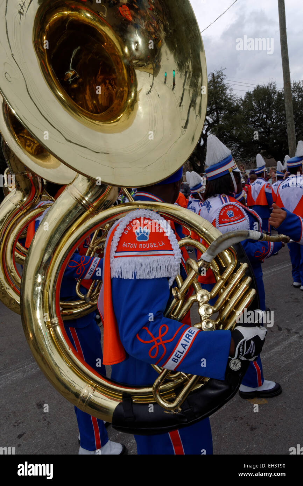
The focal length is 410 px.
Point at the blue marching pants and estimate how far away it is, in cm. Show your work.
Location: (92, 359)
Edge pixels: (84, 316), (93, 449)
Size in the image = √((93 - 84)² + (449 - 316)²) = 133 px
Real size ≈ 78.2 cm
Distance from the camera = focal length × real size / size in the image = 410 × 78.2 / 133 = 241.1 cm
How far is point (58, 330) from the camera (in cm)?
157.3
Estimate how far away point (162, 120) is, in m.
1.608
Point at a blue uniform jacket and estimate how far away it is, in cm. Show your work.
Location: (161, 336)
Edge pixels: (113, 295), (224, 378)
Size in the image = √((224 - 113)² + (378 - 295)²) = 139 px
Real size ≈ 49.0 cm
Distance from the camera = focal length × real size / size in the image = 410 × 49.0 / 139 = 144.5 cm
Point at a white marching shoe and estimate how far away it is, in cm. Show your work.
Location: (105, 449)
Edge pixels: (78, 452), (125, 447)
Size in the image = √((125 - 78)² + (452 - 447)²) = 47 px
Real size ≈ 28.2 cm
Distance from the camera = focal length × real size / size in the image = 410 × 28.2 / 47 = 246.0 cm
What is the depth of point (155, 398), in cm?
152.3
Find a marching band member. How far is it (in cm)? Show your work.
Location: (147, 322)
Edge pixels: (137, 192), (184, 453)
Size in the image = √((184 - 137)² + (453 - 192)²) = 265 px
Real size ≈ 95.7 cm
Distance from the camera = focal length × real size / size in the image = 410 × 95.7 / 265 = 148.1 cm
